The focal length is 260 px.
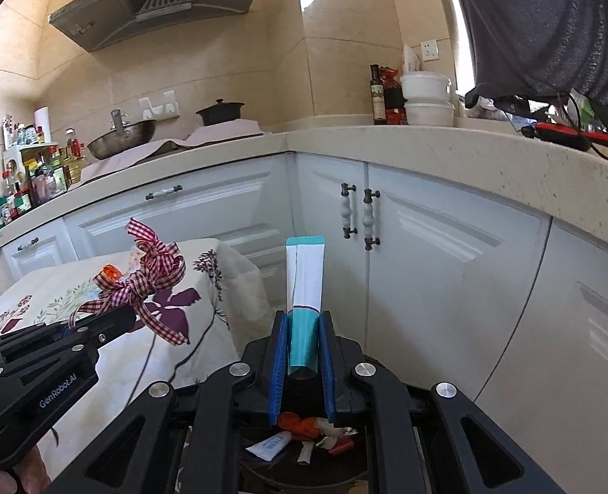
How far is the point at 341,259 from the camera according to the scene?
0.67 metres

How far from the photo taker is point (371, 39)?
771 millimetres

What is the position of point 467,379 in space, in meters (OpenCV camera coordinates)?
(0.252, 0.202, 0.307)

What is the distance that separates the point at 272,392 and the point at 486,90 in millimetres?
873

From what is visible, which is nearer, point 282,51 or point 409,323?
point 409,323

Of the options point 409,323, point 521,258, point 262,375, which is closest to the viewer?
point 262,375

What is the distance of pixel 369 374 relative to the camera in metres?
0.07

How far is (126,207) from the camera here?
65.9 centimetres

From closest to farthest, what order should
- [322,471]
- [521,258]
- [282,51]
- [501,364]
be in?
[521,258], [501,364], [322,471], [282,51]

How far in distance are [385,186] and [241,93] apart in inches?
42.08

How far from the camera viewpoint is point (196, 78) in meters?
1.02

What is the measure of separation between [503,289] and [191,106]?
1355 mm

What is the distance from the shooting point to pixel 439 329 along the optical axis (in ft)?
1.19

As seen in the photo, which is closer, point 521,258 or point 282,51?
point 521,258

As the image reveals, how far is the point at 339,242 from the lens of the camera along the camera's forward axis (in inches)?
25.74

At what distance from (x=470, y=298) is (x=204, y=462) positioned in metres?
0.35

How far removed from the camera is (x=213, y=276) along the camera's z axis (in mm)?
426

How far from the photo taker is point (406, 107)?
2.495 feet

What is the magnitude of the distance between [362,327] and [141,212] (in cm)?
72.3

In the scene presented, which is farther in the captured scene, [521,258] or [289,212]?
[289,212]

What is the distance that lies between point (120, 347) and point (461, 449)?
0.32 metres

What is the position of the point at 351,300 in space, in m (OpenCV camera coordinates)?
(0.125, 0.140, 0.675)

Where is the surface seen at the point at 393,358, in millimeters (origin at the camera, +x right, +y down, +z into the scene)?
(198, 243, 518)
